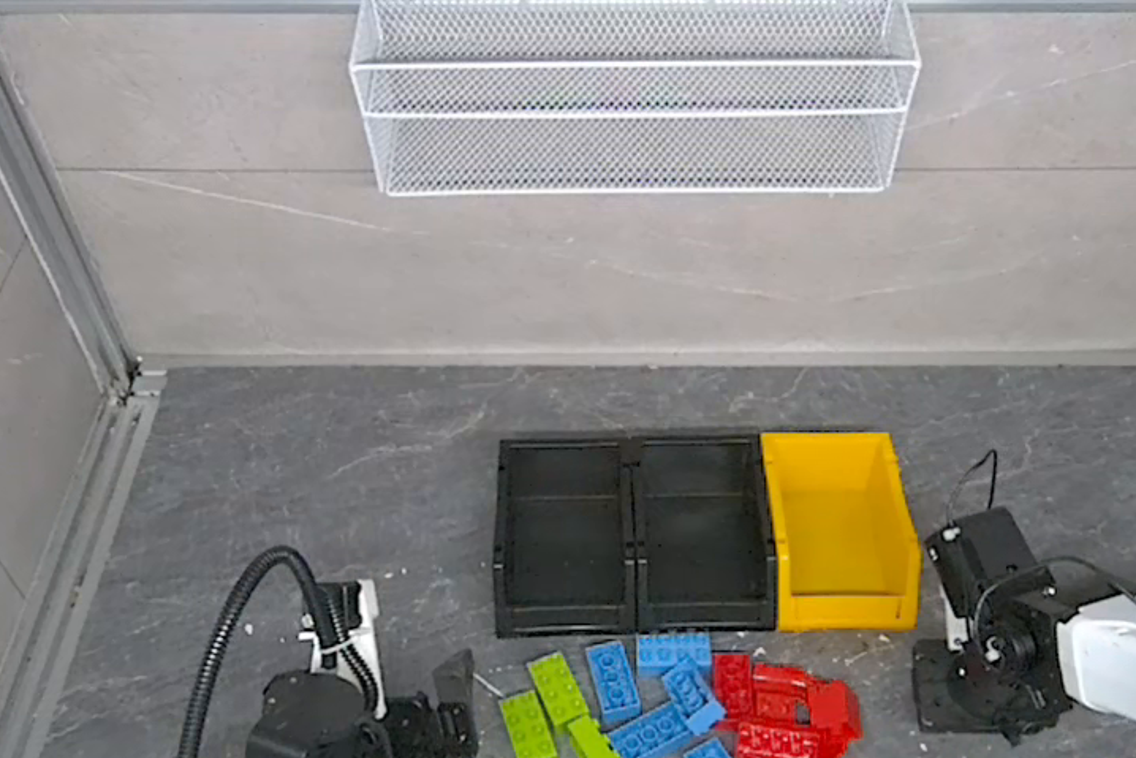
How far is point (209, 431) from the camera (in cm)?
117.9
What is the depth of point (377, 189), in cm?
95.8
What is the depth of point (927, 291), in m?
1.211
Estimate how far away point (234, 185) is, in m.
1.094
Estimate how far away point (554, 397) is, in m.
1.206
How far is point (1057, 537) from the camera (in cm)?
109.5
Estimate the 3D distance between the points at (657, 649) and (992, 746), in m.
0.289
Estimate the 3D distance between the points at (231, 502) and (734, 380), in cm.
52.5
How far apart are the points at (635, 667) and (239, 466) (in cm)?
45.6
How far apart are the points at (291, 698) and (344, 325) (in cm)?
65.7
